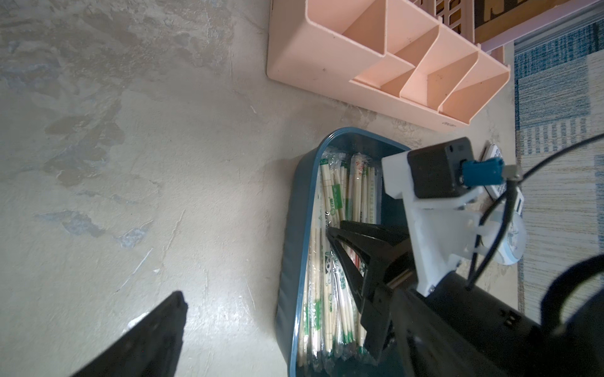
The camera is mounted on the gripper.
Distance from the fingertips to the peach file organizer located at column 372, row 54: 19 cm.
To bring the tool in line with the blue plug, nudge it right.
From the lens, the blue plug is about 12 cm away.
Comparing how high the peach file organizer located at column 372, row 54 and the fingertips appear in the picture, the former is higher.
